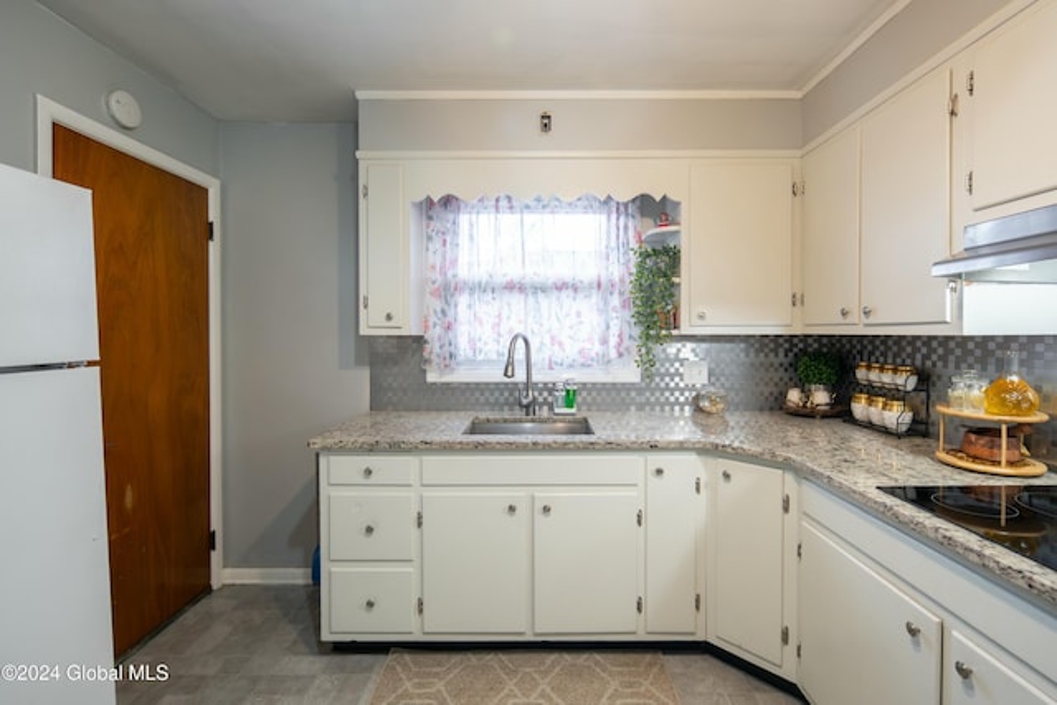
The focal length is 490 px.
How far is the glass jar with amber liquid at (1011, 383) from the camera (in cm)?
140.0
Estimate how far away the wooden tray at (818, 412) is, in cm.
230.6
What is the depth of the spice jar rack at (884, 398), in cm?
192.4
